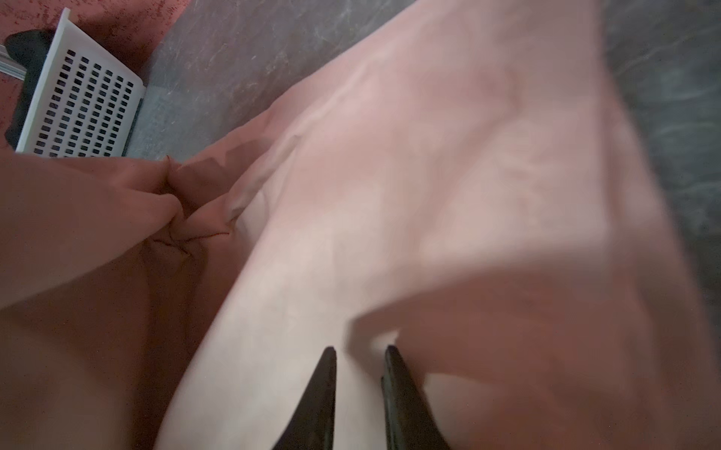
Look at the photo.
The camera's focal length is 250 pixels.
Less than 200 mm from the camera: is that where the spot at (586, 29) is? True or false?
true
Which object lies further away from the lens, the spot at (425, 415) or the spot at (96, 71)?
spot at (96, 71)
Work out how far the spot at (425, 415) is from the spot at (586, 29). Answer in millimetres. Number only.
124
Find the distance between the spot at (375, 21) and the camera. Answer in millimetres. Number only.
142
How do the spot at (574, 19) and the spot at (150, 93) compare, which is closer to the camera?
spot at (574, 19)
The spot at (444, 420) closer than 40 mm to the lens? True or false?
false
